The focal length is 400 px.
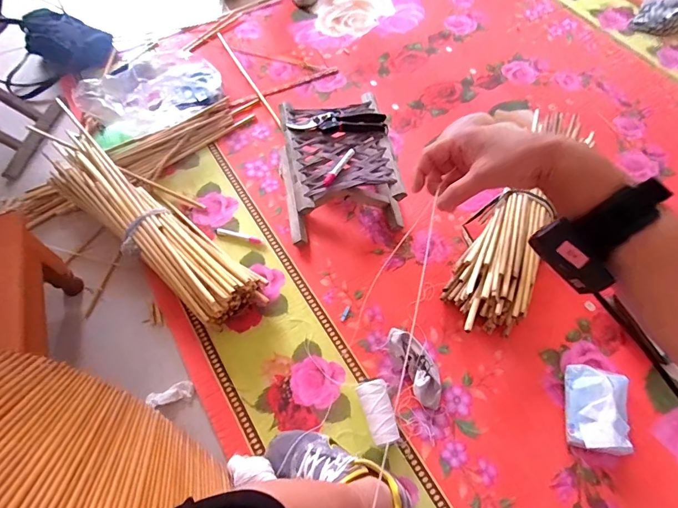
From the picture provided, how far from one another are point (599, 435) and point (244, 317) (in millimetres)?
687

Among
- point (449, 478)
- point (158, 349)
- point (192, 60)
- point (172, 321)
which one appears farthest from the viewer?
point (192, 60)

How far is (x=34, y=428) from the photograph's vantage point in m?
0.44

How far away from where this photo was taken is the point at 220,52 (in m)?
1.19

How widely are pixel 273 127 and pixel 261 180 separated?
18.2 centimetres

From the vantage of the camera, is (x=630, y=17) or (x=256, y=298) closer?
(x=256, y=298)

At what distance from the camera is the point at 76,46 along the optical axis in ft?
3.79

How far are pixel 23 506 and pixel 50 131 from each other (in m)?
0.97

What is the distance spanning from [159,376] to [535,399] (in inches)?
31.57

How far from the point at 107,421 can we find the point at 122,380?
341 mm

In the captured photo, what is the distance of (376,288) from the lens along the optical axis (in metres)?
0.86

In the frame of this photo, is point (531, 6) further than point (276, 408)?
Yes

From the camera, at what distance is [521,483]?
69.1 cm

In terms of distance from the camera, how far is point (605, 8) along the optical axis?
1.36 metres

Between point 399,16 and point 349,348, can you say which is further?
point 399,16

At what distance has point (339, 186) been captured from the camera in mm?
785

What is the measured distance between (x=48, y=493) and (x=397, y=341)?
0.55m

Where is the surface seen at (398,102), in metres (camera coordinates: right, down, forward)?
(0.169, -0.433, 1.133)

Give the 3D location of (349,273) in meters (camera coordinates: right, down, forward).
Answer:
(0.024, 0.043, 0.879)

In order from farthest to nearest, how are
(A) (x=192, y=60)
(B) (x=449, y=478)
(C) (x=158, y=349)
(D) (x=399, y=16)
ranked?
(D) (x=399, y=16), (A) (x=192, y=60), (C) (x=158, y=349), (B) (x=449, y=478)

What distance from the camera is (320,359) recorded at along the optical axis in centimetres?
78.4

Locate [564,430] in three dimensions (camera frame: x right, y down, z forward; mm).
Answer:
(416, 325, 730)

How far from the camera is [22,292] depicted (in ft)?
2.03
